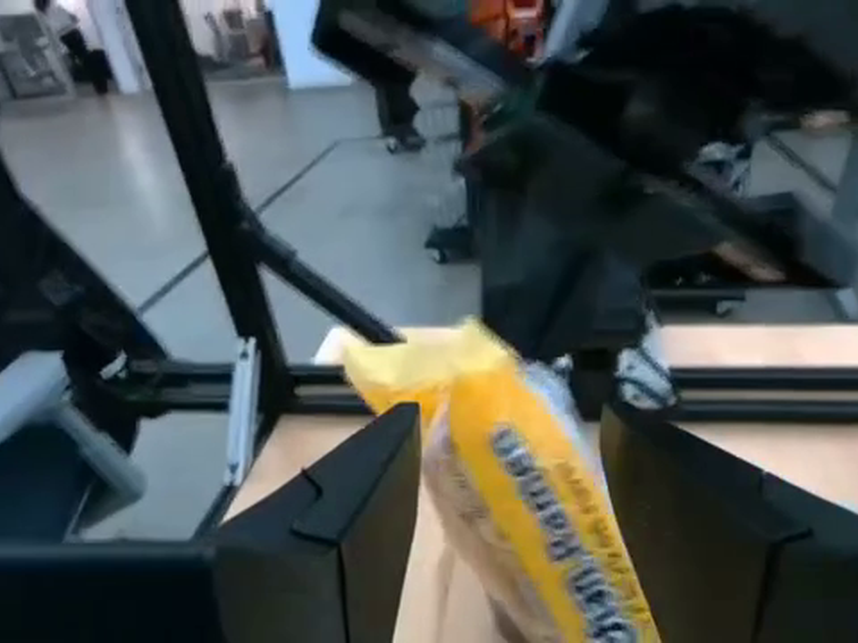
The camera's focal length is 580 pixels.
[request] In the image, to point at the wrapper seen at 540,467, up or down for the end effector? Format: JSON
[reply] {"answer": "down"}
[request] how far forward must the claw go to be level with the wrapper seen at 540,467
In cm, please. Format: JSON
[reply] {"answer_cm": 3.0}
